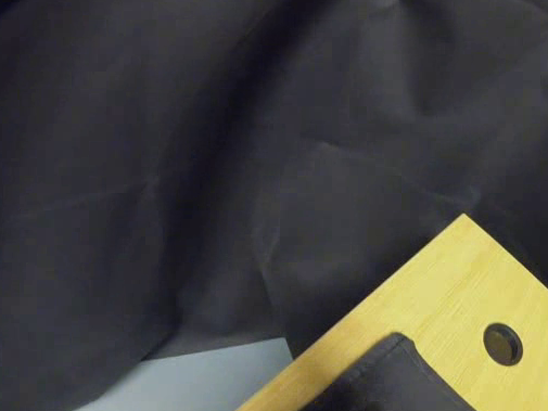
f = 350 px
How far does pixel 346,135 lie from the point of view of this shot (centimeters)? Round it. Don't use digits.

Fifty-six centimetres

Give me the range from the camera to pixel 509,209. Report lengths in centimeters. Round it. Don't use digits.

Forty-two centimetres

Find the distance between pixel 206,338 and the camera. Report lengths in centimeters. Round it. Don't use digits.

Ninety-seven centimetres

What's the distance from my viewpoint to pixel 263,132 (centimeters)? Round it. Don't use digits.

Fifty-six centimetres

